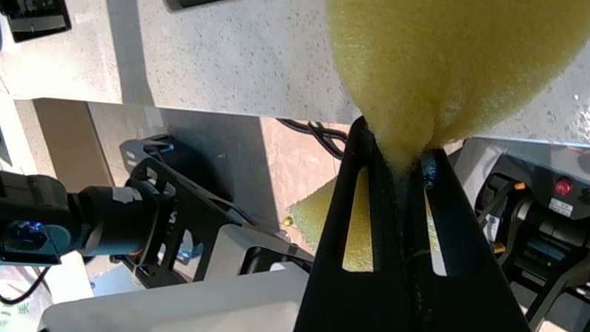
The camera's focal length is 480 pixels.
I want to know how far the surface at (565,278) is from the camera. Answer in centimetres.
85.5 cm, roughly.

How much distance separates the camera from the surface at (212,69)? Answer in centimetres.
It's 45.3 cm away.

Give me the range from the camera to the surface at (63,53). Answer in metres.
Its depth is about 0.754 m.

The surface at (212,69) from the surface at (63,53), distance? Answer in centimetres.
It comes to 41.3 cm.

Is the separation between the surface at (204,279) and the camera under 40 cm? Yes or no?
no

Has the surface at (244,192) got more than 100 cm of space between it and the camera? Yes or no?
yes

